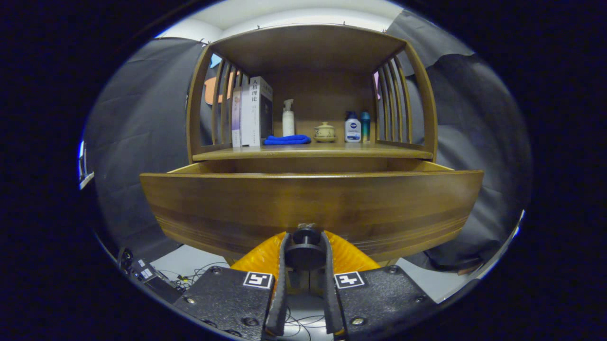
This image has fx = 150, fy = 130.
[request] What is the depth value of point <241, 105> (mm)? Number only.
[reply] 417
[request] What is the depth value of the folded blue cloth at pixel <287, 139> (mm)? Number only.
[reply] 456
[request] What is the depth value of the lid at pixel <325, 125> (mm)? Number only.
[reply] 523
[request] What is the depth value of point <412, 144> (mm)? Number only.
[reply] 325
